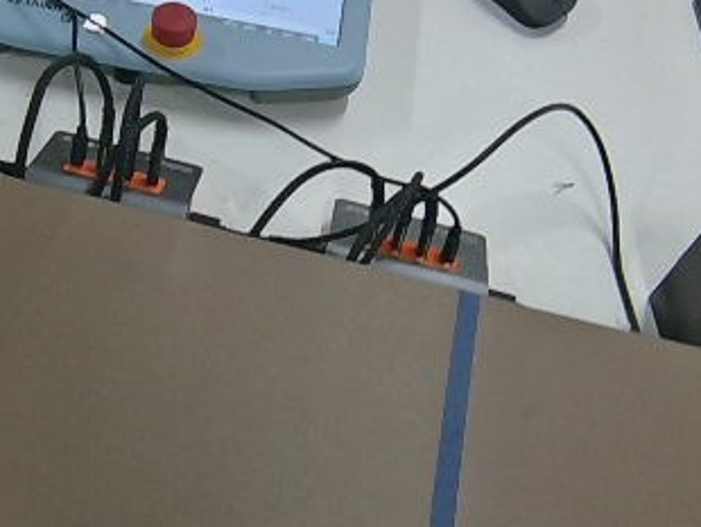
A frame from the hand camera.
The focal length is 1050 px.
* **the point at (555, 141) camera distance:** 0.71 meters.
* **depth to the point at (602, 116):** 0.74 meters.
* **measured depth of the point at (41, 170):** 0.57 meters.
